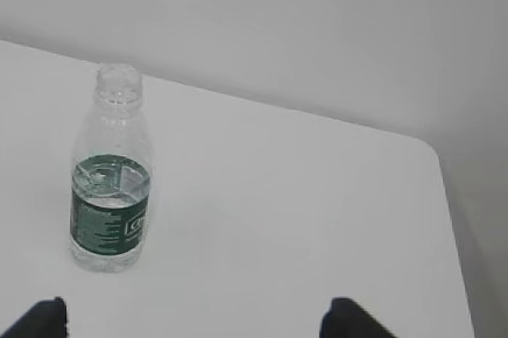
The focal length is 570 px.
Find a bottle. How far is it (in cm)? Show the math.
Location: (112, 166)
Edge pixels: (72, 164), (151, 171)
Apparent size = sqrt((151 - 72)^2 + (171 - 164)^2) = 79 px
Actual size ≈ 5.6 cm
Distance = focal length * actual size / apparent size = 570 * 5.6 / 79 = 40.4 cm
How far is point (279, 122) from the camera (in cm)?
65.4
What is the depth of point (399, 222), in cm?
56.9
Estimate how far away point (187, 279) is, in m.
0.478
